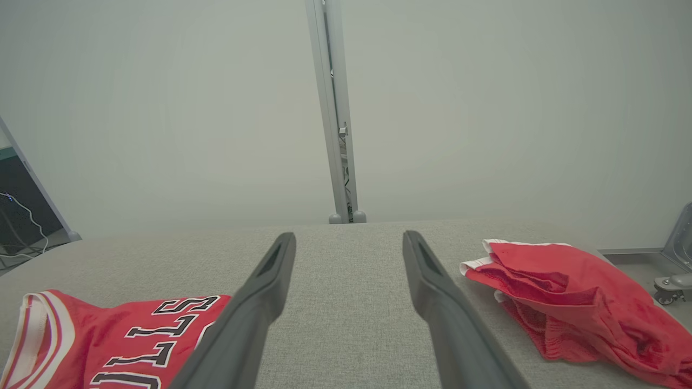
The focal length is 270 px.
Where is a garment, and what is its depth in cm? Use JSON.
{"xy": [590, 316], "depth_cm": 19.1}
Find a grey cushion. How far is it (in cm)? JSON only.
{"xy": [349, 336], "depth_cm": 26.8}
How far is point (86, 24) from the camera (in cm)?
63.3
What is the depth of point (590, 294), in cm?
19.4
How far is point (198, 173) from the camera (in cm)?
78.8
